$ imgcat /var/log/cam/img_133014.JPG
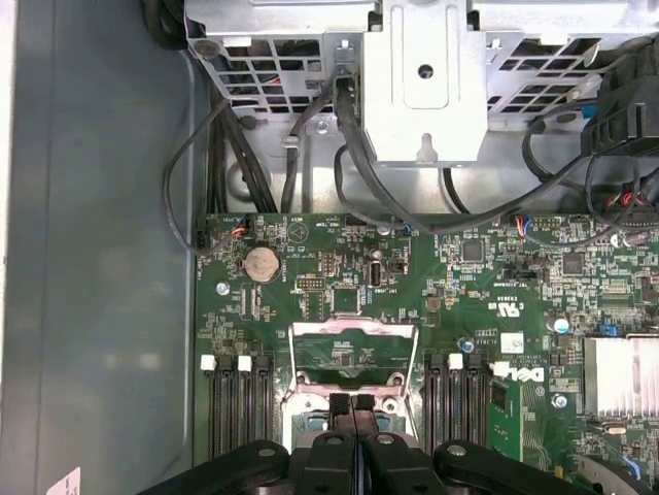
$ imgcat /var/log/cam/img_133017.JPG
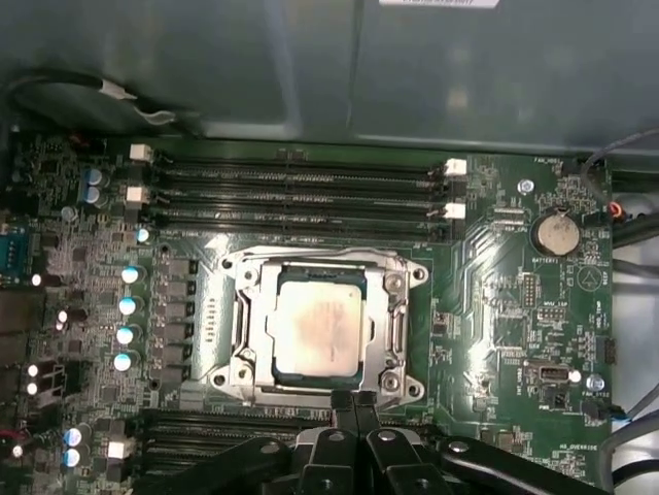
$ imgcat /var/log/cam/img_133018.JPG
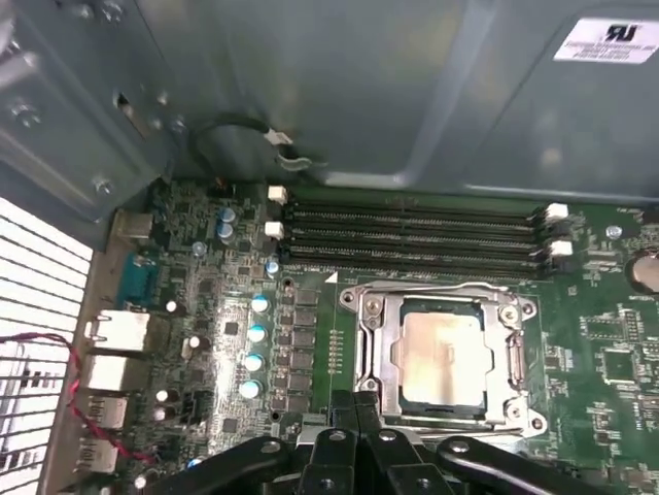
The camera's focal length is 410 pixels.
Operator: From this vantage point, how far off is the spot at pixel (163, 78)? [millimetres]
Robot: 158 mm.
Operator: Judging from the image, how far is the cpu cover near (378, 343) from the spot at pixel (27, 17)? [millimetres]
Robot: 176 mm.
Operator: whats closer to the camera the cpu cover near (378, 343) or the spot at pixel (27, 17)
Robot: The spot at pixel (27, 17).
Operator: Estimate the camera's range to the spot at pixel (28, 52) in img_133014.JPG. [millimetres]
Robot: 107 mm.
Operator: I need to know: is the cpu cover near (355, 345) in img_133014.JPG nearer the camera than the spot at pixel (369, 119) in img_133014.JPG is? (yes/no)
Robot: No.
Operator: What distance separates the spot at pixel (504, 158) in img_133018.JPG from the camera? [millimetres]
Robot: 197 mm.
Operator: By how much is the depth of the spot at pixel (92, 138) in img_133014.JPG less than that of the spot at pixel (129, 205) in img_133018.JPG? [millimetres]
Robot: 64 mm.
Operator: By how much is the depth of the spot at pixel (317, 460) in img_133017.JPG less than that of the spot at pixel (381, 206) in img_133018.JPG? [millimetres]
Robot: 128 mm.
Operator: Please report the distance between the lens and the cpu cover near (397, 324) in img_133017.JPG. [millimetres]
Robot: 192 mm.
